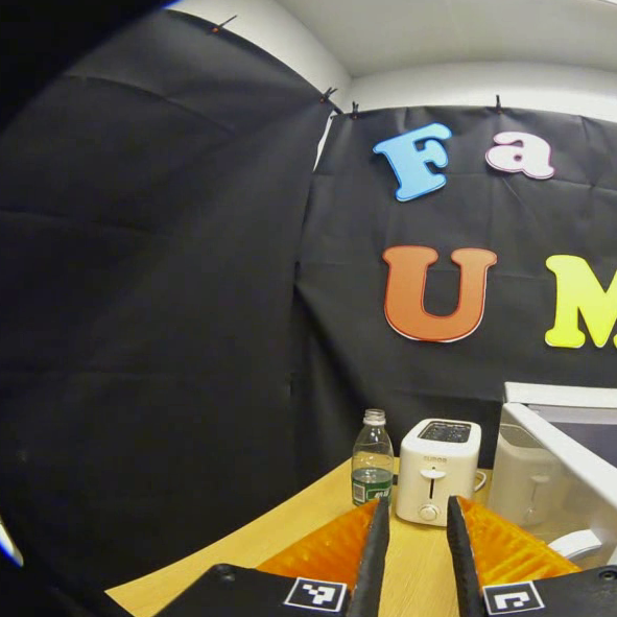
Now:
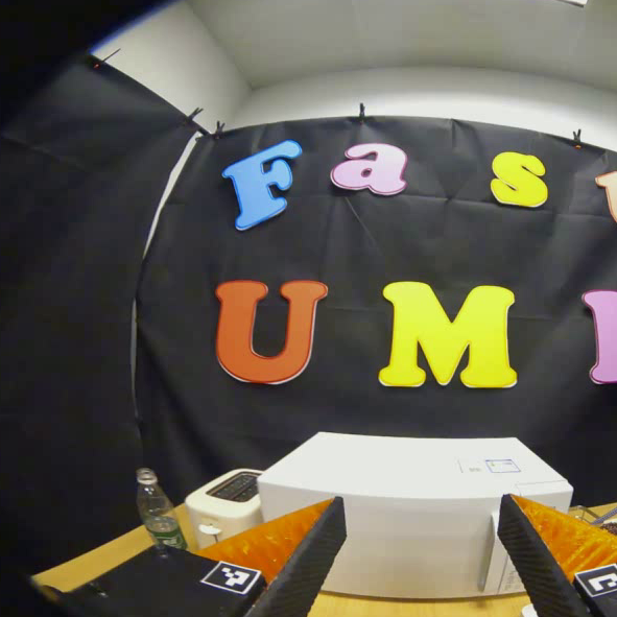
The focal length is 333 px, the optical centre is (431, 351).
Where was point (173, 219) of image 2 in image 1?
[325, 188]
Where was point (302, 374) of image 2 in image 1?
[473, 333]
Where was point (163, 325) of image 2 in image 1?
[325, 284]
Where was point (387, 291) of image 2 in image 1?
[549, 263]
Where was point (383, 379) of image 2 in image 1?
[549, 340]
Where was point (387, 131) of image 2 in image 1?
[526, 122]
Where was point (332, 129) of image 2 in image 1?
[474, 117]
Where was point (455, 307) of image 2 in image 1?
[607, 280]
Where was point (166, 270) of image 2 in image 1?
[326, 233]
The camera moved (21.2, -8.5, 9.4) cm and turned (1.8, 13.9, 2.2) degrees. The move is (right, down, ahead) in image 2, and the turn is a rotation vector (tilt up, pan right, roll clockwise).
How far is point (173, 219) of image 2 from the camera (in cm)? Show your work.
In image 1: (325, 188)
Lens distortion: too large to triangulate
Depth ≈ 68.1 cm
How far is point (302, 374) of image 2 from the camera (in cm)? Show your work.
In image 1: (473, 333)
Lens distortion: too large to triangulate
Depth ≈ 75.4 cm
